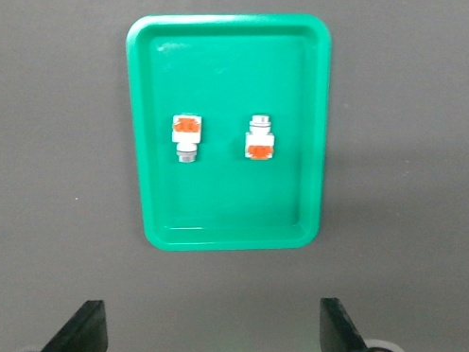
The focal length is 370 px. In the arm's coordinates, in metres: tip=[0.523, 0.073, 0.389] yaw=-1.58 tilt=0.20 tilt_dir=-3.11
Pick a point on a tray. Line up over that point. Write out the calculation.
Tray: pixel (226, 67)
Where the gripper would land: (227, 151)
Error right in the picture ≈ 0.003 m
Error up in the picture ≈ 0.119 m
Picture right, in the arm's axes = (cos(yaw), sin(yaw)) = (cos(-1.58), sin(-1.58)) = (-0.009, -1.000)
Picture up, in the arm's axes = (-sin(yaw), cos(yaw)) = (1.000, -0.009)
Move = error right × picture right + error up × picture up = 0.003 × (-0.009, -1.000) + 0.119 × (1.000, -0.009) = (0.119, -0.004) m
Target = tip + move = (0.523, 0.073) + (0.119, -0.004) = (0.642, 0.069) m
Length of the move = √(0.119² + (-0.004)²) = 0.119 m
Lined up before the move (within 0.02 m)? 0.119 ≥ 0.02, so no
